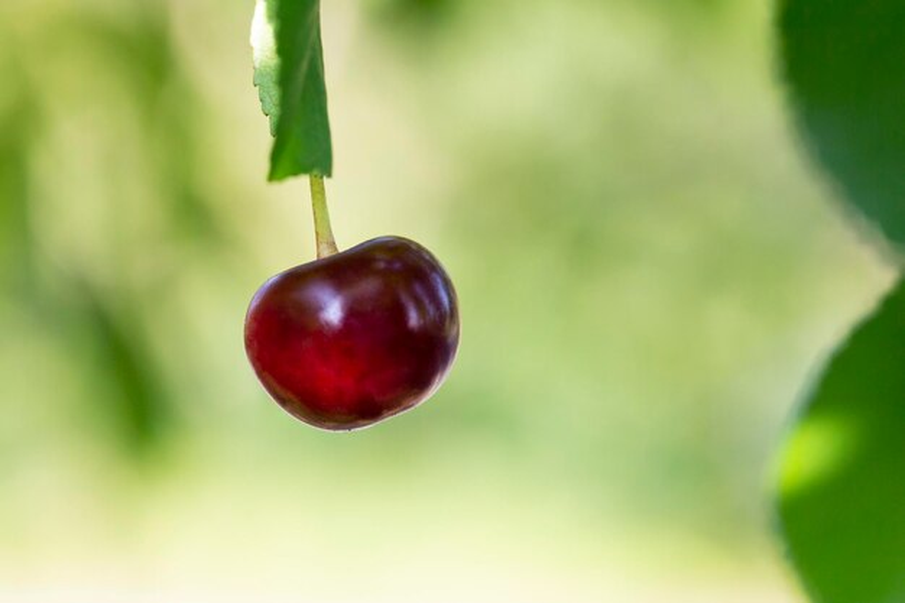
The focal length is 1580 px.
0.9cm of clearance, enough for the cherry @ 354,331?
No.
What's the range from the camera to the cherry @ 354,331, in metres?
0.163m.
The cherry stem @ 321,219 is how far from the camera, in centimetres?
15.8cm.
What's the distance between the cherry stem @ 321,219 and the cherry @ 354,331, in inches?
0.5in.
